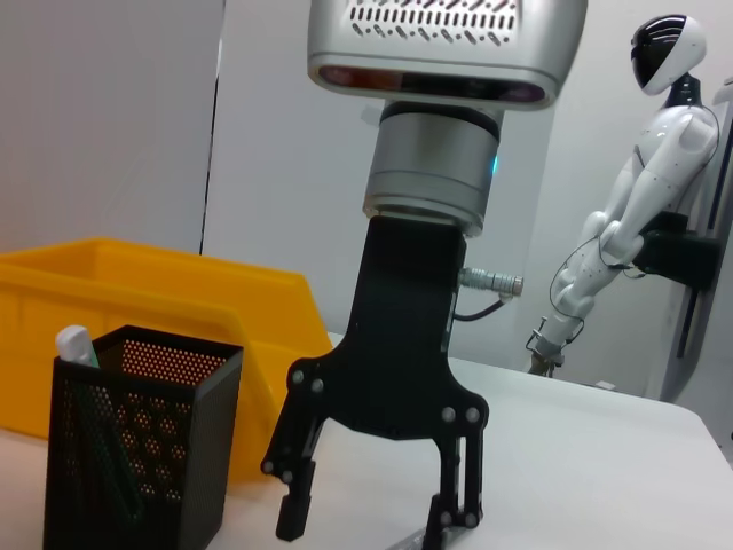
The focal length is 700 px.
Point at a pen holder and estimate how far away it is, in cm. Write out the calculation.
Position in the image: (139, 440)
Opposite edges: (49, 435), (230, 446)
Apparent size = √((230 - 49)² + (446 - 435)²) = 181 px
Actual size ≈ 9.3 cm
Distance from the camera = focal length × actual size / apparent size = 700 × 9.3 / 181 = 36.0 cm
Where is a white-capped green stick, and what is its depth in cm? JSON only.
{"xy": [79, 345], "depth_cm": 33.7}
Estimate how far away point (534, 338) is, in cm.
206.7
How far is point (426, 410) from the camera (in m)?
0.30
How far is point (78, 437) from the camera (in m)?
0.34
